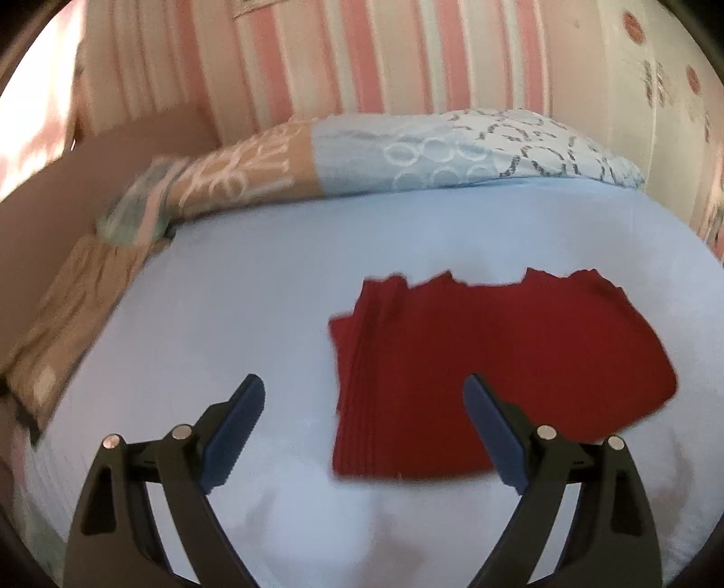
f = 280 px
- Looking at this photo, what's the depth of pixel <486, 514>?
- 17 centimetres.
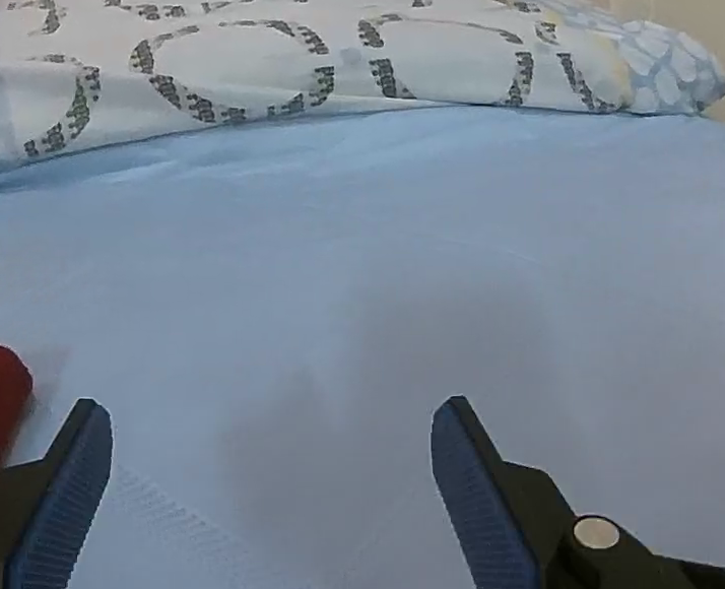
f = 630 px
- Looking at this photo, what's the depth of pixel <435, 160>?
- 49 centimetres.
